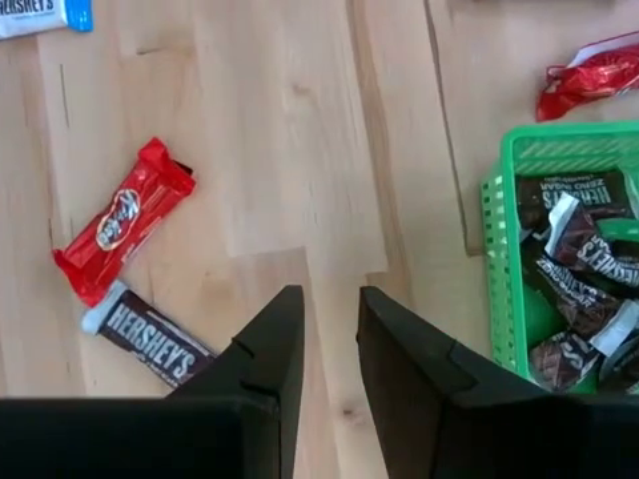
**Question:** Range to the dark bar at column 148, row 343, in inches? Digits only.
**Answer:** 9.0

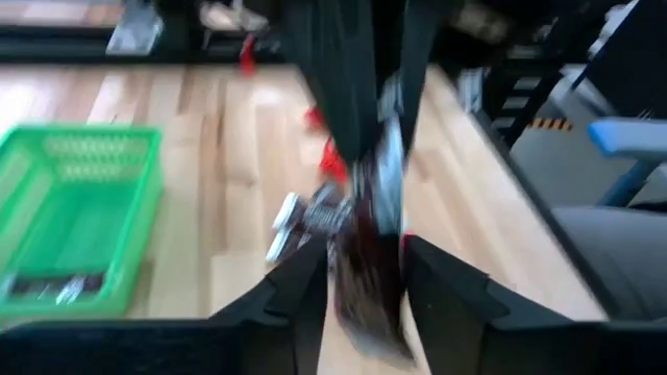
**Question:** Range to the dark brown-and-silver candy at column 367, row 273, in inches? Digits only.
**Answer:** 4.2

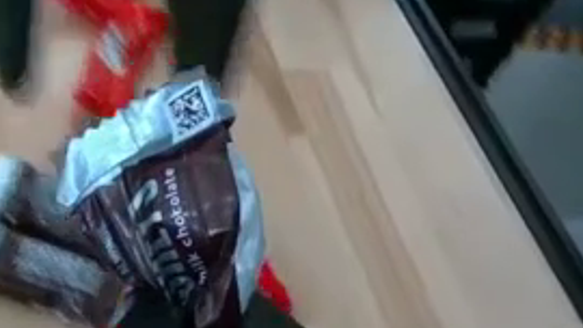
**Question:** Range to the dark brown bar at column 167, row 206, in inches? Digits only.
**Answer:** 3.8

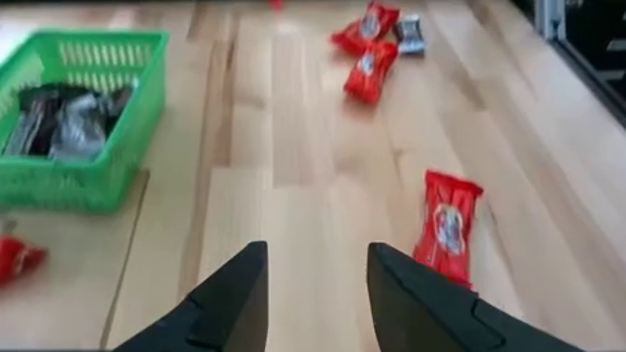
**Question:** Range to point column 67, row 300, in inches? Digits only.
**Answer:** 9.0

